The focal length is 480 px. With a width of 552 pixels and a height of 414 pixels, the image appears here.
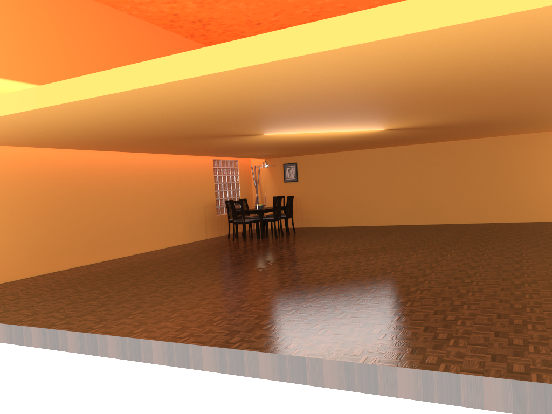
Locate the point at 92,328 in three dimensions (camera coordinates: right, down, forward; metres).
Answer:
(-1.41, 0.94, 3.69)

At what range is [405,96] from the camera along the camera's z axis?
4204 millimetres

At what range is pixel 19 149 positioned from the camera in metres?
6.43

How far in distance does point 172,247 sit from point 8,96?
17.8 ft

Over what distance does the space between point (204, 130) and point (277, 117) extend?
104 cm

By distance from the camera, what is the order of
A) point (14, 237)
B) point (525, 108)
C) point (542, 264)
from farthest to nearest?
1. point (14, 237)
2. point (525, 108)
3. point (542, 264)

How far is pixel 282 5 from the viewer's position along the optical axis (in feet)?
27.7

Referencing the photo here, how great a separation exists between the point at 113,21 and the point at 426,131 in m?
5.47

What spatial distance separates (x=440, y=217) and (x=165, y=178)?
5.69 metres

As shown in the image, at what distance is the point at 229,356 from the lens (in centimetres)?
301

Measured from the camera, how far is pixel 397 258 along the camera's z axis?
604 centimetres

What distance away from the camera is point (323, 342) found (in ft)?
9.89

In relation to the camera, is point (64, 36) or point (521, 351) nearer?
point (521, 351)

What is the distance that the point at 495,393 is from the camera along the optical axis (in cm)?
232

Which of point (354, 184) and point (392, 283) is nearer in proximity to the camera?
point (392, 283)

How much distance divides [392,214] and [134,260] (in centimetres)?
568

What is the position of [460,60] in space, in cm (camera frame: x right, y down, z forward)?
(116, -92, 301)

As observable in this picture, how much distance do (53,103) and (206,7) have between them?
546cm

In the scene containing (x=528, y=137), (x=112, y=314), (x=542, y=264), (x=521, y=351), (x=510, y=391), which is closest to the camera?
(x=510, y=391)

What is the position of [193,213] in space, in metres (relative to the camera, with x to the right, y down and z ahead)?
(-1.69, 0.13, 9.82)

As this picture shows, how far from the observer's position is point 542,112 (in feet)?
19.8

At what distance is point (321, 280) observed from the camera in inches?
196

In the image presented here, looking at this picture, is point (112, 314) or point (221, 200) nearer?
point (112, 314)
